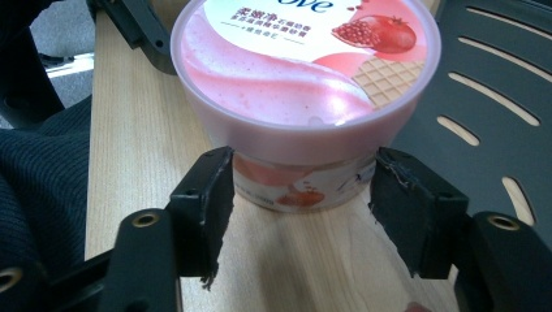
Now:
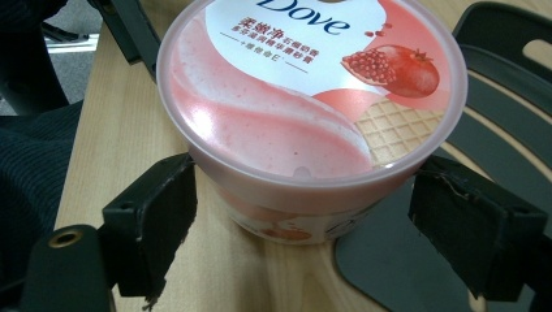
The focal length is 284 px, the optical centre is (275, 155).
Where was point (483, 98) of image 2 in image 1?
[490, 31]
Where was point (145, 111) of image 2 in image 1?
[156, 90]
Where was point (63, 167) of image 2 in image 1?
[82, 156]
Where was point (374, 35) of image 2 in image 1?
moved
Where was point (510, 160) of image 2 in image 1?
[530, 84]
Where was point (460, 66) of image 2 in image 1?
moved
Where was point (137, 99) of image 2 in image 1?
[146, 80]
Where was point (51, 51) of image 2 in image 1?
hidden
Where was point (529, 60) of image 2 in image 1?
out of view
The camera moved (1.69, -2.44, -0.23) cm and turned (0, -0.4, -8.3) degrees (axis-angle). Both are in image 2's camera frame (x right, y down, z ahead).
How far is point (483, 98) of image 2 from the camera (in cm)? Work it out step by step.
In image 1: (490, 31)
Lens distortion: small
Without the rotation = (490, 31) rotated by (0, 0.4, 8.3) degrees = (509, 63)
Shift in y = 63 - 98 = -35 px
Pixels from centre = 63 - 155 = -92 px
Depth = (focal length * move down - pixels from centre * move ahead) / shift = (284 * (-2.44) - (-92) * (-0.23)) / (-35) = (-692.96 - 21.16) / (-35) = -714.12 / (-35) = 20.4 cm
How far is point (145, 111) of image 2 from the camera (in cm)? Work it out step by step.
In image 1: (156, 90)
Lens distortion: small
Without the rotation = (156, 90) rotated by (0, 0.4, 8.3) degrees = (169, 74)
Shift in y = 74 - 111 = -37 px
Pixels from centre = 74 - 155 = -81 px
Depth = (focal length * move down - pixels from centre * move ahead) / shift = (284 * (-2.44) - (-81) * (-0.23)) / (-37) = (-692.96 - 18.63) / (-37) = -711.59 / (-37) = 19.2 cm
